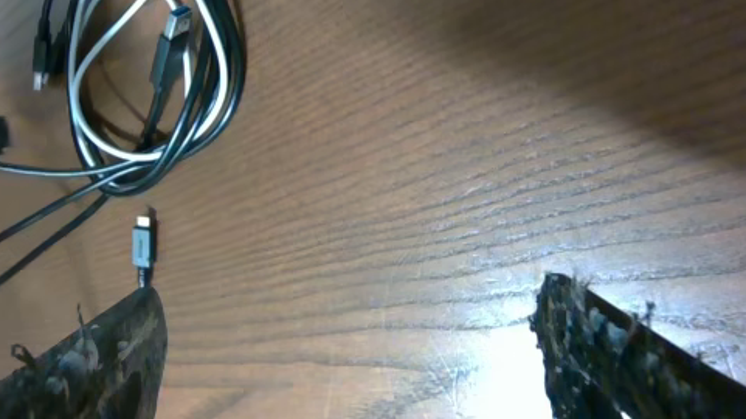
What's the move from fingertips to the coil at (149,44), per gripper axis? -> left: 10 centimetres / up: 1 centimetre / forward: 18 centimetres
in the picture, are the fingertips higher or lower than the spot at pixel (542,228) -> lower
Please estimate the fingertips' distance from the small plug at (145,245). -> roughly 20 centimetres
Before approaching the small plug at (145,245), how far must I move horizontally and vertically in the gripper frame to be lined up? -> left: 10 centimetres / down: 8 centimetres
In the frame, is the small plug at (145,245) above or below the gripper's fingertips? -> above
